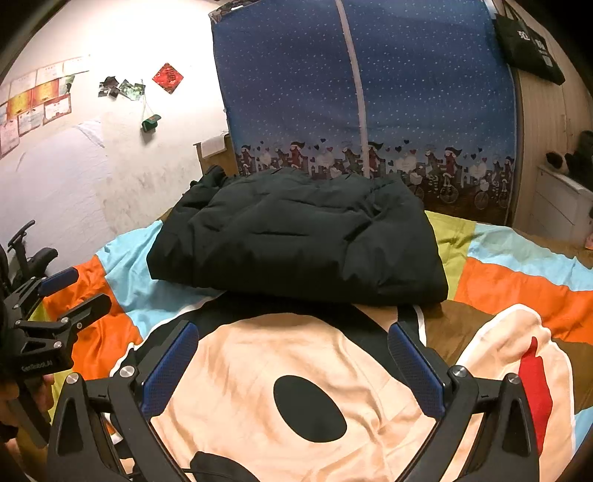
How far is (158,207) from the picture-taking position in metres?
1.848

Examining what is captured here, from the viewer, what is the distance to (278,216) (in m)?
0.321

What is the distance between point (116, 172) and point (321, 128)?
1.690 meters

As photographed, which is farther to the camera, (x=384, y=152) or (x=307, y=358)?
(x=384, y=152)

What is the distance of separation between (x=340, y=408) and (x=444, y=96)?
1.059 metres

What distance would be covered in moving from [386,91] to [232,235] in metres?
0.887

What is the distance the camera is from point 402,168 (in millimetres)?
843

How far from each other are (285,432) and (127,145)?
219.6cm

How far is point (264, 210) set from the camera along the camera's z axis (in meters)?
0.331

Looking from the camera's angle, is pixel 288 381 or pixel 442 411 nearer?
pixel 442 411

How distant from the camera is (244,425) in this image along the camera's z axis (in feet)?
0.628

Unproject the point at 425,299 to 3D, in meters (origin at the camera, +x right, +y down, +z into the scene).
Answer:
(0.176, 0.059, 0.260)

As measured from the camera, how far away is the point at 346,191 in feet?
1.160

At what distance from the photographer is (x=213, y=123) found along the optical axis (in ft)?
6.939

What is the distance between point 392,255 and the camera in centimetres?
28.1

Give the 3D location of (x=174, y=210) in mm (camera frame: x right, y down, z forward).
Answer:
(-242, -92, 415)

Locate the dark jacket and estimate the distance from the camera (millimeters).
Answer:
(297,241), 301 millimeters

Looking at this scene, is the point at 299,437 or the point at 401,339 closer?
the point at 401,339
